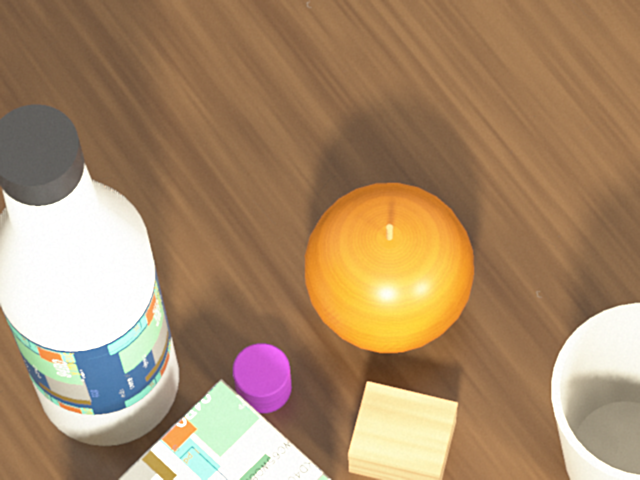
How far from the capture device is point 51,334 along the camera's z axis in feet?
2.791

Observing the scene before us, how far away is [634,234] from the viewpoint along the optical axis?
100.3 centimetres

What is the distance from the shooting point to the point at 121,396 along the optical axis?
92.1cm

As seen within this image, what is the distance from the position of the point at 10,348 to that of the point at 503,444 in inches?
8.39

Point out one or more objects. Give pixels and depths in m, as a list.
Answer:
- bottle (80,286): 0.829 m
- cylinder (262,377): 0.958 m

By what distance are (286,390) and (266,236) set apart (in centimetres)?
7.7

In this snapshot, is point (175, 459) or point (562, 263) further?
point (562, 263)

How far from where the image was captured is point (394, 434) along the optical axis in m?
0.943

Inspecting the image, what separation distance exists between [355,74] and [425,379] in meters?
0.147

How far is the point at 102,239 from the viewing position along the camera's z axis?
82.2 cm

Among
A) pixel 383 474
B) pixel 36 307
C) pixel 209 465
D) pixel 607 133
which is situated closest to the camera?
pixel 36 307

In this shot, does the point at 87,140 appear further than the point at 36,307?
Yes

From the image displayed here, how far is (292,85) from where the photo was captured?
1.034 metres

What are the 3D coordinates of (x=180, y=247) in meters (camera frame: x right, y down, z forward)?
(-0.060, 0.003, 1.005)

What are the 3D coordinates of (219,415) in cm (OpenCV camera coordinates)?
(-3.9, 6.8, 90.5)

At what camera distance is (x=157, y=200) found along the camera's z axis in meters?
1.014

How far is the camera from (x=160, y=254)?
100.4 cm

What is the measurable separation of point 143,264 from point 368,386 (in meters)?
0.142
